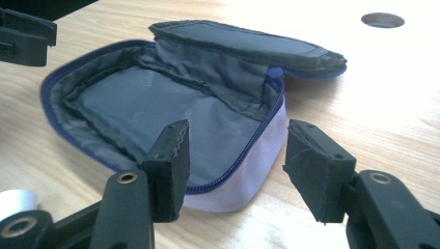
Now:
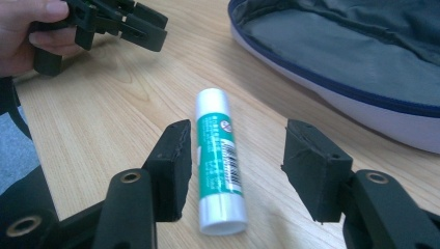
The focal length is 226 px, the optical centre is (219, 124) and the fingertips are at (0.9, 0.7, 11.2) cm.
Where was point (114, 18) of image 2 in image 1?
out of view
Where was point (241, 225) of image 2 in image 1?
out of view
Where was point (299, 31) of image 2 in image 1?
[134, 91]
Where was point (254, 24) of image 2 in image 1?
[91, 90]
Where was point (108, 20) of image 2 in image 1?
out of view
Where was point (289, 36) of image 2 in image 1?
[123, 99]
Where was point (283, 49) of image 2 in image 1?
[113, 116]
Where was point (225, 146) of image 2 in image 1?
out of view
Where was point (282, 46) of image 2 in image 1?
[115, 111]
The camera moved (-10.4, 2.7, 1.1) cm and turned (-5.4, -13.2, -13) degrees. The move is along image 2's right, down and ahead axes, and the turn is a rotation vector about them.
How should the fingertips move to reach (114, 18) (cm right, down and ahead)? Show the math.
In image 1: out of view, so can't triangulate
Depth ≈ 20.2 cm
Right of the camera ≈ -9.5 cm
Down from the camera ≈ -9.6 cm
Offset = (right, down, depth) − fingertips = (-9.5, -9.6, 20.2) − (0.9, 0.7, 11.2) = (-10.4, -10.3, 9.0) cm
Between the fingers? no
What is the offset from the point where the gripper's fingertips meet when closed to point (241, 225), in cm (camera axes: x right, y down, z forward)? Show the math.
In image 1: out of view, so can't triangulate
Depth ≈ 11.1 cm
Right of the camera = (x − centre x) × depth / focal length = (241 − 219) × 11.1 / 226 = 1.1 cm
Down from the camera = (y − centre y) × depth / focal length = (225 − 124) × 11.1 / 226 = 5.0 cm
Offset = (right, down, depth) − fingertips = (1.1, 5.0, 11.1) − (0.9, 0.7, 11.2) = (0.2, 4.3, -0.1) cm
Between the fingers? no
